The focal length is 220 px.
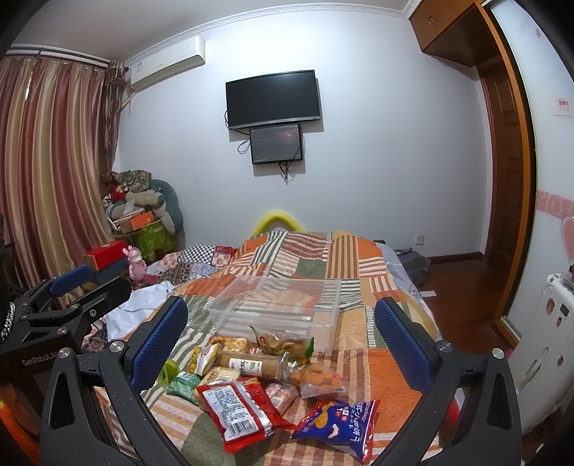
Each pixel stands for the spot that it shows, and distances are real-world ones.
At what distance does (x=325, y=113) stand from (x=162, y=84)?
160.4cm

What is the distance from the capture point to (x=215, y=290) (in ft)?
1.942

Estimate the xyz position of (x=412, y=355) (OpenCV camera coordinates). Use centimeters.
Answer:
(5.3, 4.7, 6.8)

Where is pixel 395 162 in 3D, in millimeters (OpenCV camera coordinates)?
(921, -612, 1546)

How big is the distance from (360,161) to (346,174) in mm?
153

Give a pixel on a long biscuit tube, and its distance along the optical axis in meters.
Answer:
(250, 365), 0.297 meters

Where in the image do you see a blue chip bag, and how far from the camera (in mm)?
(337, 417), 184 mm

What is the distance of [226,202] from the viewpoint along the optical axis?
183.6 cm

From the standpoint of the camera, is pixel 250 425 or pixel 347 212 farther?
pixel 347 212

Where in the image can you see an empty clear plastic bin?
(276, 305)

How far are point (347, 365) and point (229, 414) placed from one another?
0.222 meters

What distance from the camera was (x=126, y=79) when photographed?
58.85 inches

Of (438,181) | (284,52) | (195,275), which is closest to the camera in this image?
(195,275)

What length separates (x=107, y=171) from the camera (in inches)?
64.90

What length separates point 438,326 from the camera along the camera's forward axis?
1041 mm

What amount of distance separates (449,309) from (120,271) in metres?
2.142

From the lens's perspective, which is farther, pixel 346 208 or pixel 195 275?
pixel 346 208

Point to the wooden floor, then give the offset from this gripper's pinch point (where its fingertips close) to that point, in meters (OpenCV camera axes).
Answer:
[459, 280], offset (1.544, 0.328, 1.312)

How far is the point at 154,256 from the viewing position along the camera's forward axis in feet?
5.084

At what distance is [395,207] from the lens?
5.453 ft

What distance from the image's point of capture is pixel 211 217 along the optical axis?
1.892 metres

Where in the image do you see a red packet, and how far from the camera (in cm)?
(236, 409), 19.7 cm
